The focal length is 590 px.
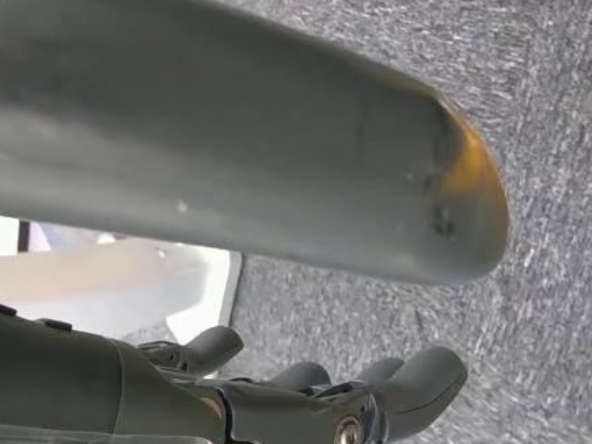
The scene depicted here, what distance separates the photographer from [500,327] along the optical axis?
0.731m

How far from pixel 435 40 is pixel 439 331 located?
40.5 centimetres

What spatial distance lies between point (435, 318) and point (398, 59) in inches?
15.02

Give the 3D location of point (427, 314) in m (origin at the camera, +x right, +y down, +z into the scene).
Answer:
(0.186, 0.131, 0.828)

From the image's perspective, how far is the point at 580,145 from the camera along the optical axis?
64.6 centimetres

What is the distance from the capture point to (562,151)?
0.664 metres

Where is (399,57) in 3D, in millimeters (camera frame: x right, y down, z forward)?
(154, -243, 865)

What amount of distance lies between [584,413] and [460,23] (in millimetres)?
505

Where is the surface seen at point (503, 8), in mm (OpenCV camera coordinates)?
(257, -264, 722)

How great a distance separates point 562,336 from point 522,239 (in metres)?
0.121

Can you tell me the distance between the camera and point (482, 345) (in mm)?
753

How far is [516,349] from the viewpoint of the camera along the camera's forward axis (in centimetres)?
71.3

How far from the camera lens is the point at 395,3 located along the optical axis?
0.866 m

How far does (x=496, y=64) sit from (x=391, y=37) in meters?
0.195

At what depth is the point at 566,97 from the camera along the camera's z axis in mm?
659

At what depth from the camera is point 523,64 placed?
70.3 centimetres

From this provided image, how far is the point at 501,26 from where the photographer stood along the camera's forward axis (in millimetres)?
725
